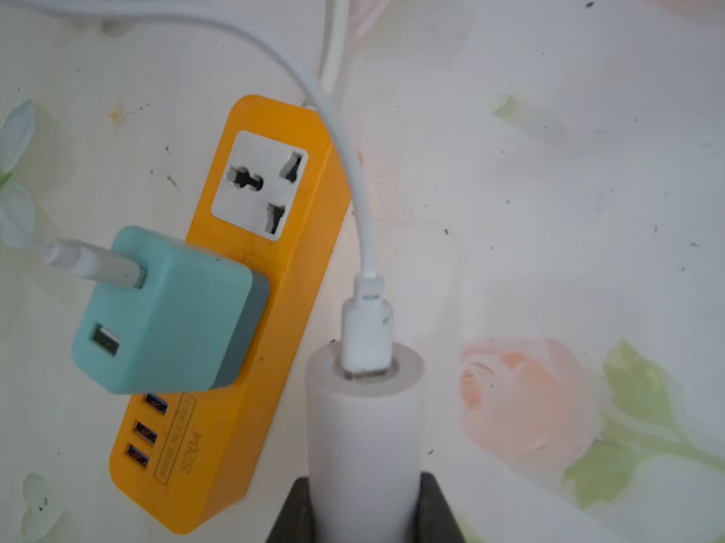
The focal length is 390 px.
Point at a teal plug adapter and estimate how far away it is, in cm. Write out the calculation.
Pixel: (165, 336)
Endpoints: (92, 295), (245, 355)
Size in pixels = sqrt((245 - 92)**2 + (355 - 295)**2) = 164 px
Physical size ~ 4.9 cm
Distance = focal length * physical size / size in pixels = 390 * 4.9 / 164 = 11.7 cm
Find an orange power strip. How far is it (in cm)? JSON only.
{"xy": [188, 446], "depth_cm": 15.1}
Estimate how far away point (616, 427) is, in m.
0.134
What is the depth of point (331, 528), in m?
0.074
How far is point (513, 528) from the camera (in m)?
0.141
